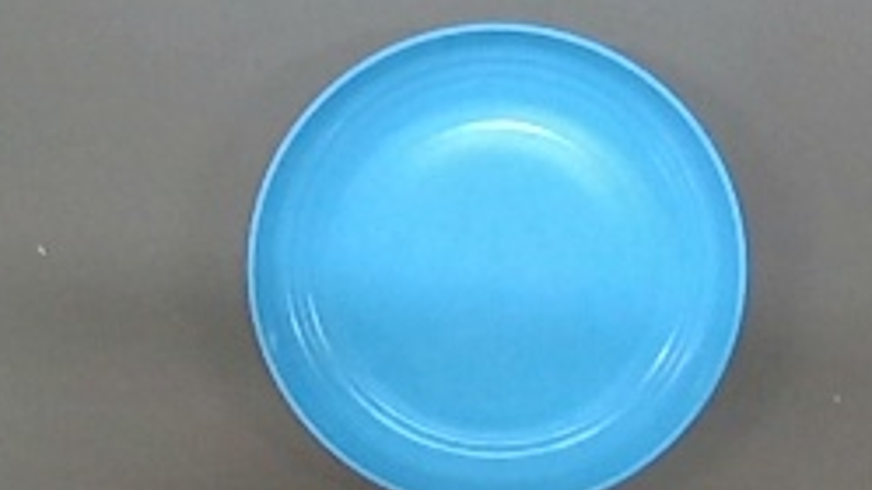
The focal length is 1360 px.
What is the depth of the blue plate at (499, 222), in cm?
54.0
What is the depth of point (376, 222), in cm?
55.1
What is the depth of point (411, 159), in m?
0.547
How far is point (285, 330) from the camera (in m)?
0.546
